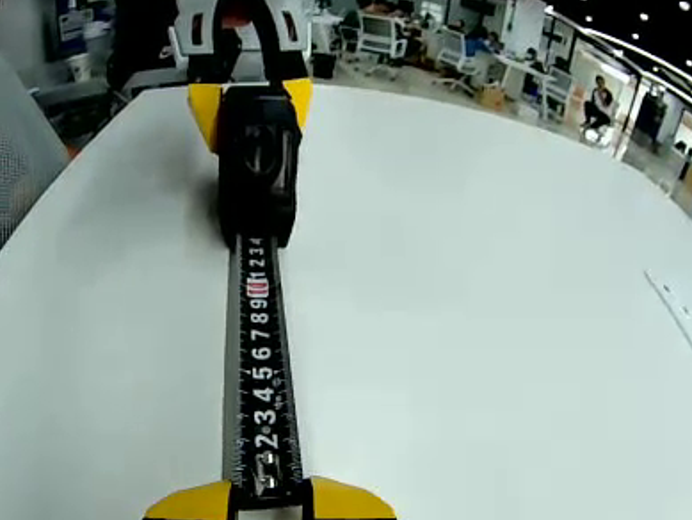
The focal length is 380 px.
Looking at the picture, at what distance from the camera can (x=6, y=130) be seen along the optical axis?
0.217 meters

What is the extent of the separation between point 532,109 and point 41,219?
17.081ft

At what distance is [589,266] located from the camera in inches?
11.02

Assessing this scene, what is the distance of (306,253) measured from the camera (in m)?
0.223

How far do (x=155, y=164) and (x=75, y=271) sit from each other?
14.4 cm

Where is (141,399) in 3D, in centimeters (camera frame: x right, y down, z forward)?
(-8.3, 5.8, 13.1)

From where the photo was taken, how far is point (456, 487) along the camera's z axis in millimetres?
129

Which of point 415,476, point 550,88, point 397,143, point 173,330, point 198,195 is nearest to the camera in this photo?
point 415,476

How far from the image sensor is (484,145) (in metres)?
0.459

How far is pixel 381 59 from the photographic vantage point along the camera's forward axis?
4497 mm

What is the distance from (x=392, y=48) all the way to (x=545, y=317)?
5.067 metres

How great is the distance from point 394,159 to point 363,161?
34 millimetres

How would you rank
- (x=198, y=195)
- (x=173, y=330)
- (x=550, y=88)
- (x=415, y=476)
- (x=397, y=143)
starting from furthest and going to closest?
(x=550, y=88), (x=397, y=143), (x=198, y=195), (x=173, y=330), (x=415, y=476)

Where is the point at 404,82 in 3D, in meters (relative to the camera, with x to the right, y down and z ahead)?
(0.745, -2.033, 3.988)

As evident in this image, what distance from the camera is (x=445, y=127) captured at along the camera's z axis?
0.482 meters

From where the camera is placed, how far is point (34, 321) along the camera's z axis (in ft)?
0.480

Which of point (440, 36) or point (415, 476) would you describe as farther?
point (440, 36)

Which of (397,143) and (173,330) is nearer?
(173,330)

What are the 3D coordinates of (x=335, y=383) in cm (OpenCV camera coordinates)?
(-0.4, 5.3, 15.7)

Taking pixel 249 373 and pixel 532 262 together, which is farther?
pixel 532 262

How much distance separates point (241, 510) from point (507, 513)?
108 millimetres

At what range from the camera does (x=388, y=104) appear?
0.533 metres

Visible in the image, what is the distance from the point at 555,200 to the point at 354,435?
35.3cm
